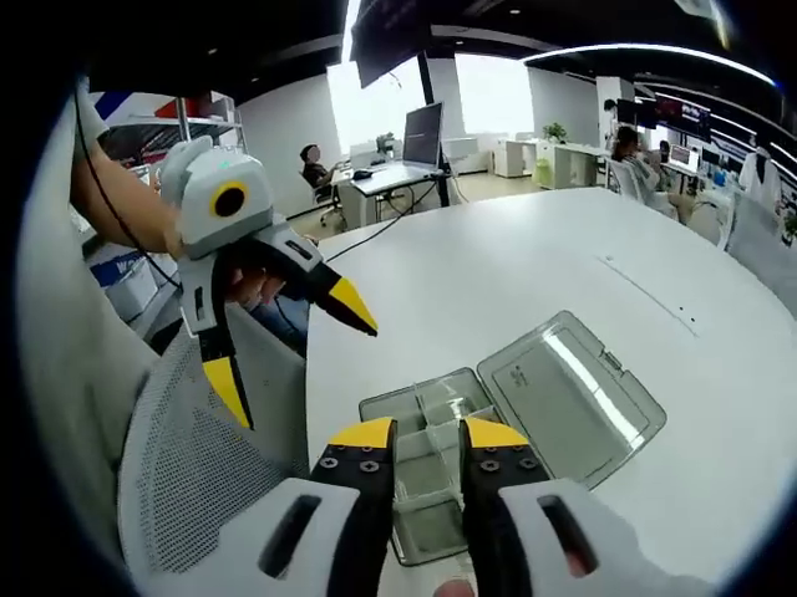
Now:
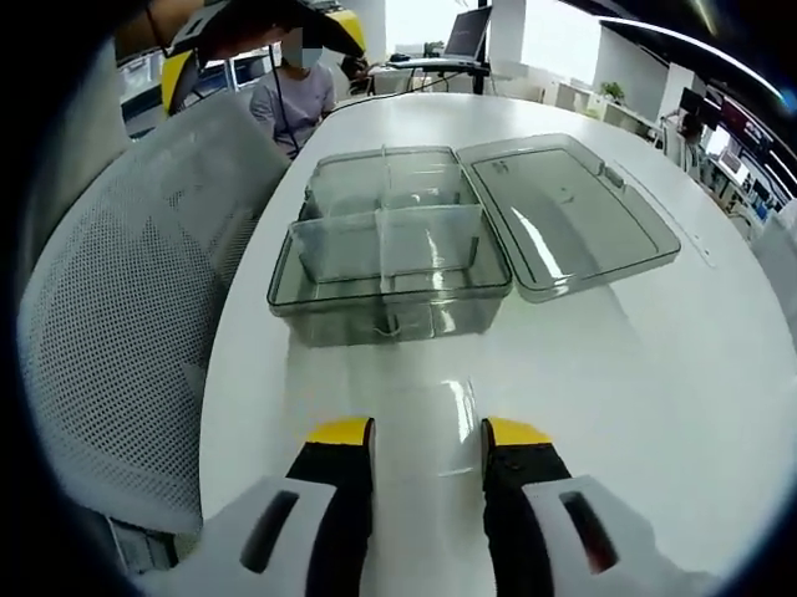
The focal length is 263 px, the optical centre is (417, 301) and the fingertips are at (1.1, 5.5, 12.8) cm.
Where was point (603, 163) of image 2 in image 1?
[603, 348]
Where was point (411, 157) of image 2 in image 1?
[439, 383]
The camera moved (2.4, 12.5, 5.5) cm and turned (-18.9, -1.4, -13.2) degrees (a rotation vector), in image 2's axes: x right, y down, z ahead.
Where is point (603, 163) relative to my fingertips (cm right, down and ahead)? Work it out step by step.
Same point in image 1: (603, 348)
Lens distortion: too large to triangulate
Estimated depth ≈ 15.1 cm
Right of the camera ≈ 15.0 cm
Down from the camera ≈ -11.2 cm
Offset = (right, down, depth) - fingertips = (15.0, -11.2, 15.1) - (1.1, 5.5, 12.8) = (13.9, -16.7, 2.3) cm
Is that point where the fingertips would close? no
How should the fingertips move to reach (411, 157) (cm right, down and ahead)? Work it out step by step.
Same point in image 1: (439, 383)
Lens distortion: too large to triangulate
Estimated depth ≈ 20.5 cm
Right of the camera ≈ -0.6 cm
Down from the camera ≈ -12.6 cm
Offset = (right, down, depth) - fingertips = (-0.6, -12.6, 20.5) - (1.1, 5.5, 12.8) = (-1.7, -18.1, 7.7) cm
Is that point where the fingertips would close? no
